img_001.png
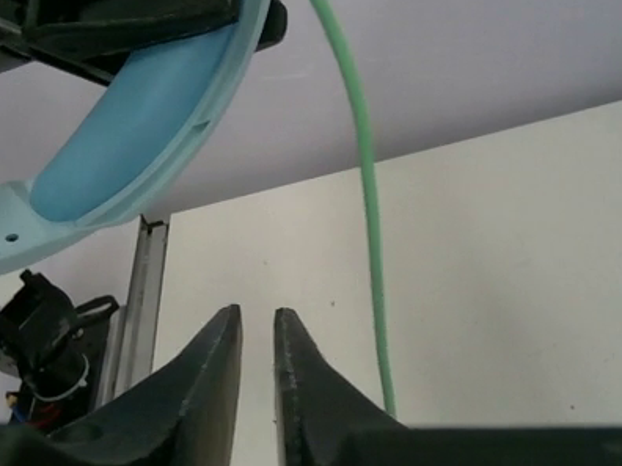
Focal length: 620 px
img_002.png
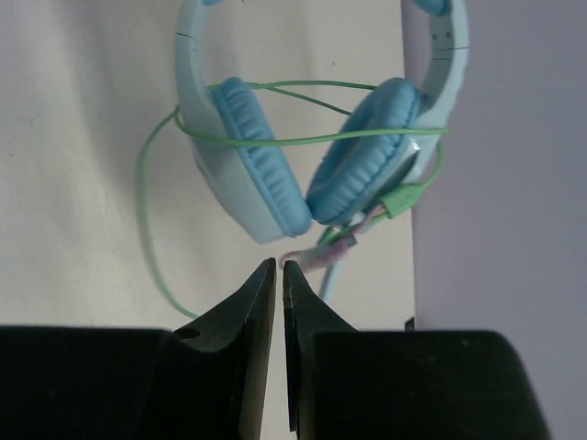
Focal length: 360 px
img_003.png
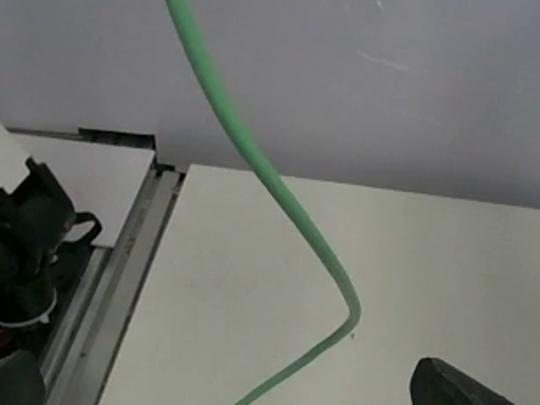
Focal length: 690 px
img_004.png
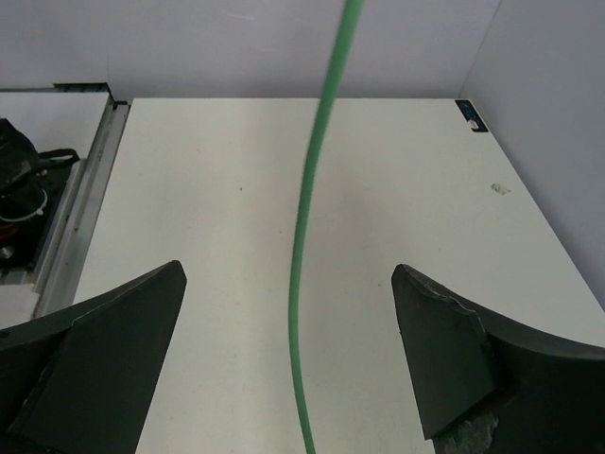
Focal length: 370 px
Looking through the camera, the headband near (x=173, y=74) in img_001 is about 20.6 cm away.
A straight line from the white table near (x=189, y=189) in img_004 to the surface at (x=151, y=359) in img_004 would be 49.0 cm long.
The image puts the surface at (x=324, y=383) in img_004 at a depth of 41.7 cm.
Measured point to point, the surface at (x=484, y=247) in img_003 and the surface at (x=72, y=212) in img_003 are 44.4 cm apart.
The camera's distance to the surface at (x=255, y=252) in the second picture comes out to 46.9 cm.
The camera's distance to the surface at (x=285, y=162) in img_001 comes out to 89.2 cm.
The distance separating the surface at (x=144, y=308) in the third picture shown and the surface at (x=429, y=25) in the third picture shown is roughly 41.9 cm.
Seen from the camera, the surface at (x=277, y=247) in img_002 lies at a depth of 49.0 cm.
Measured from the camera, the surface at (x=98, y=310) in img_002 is 36.1 cm away.
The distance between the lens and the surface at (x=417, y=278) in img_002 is 70.3 cm.
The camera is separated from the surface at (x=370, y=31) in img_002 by 54.7 cm.
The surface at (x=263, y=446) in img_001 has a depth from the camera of 55.6 cm.
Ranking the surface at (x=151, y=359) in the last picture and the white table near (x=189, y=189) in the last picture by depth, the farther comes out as the white table near (x=189, y=189) in the last picture.
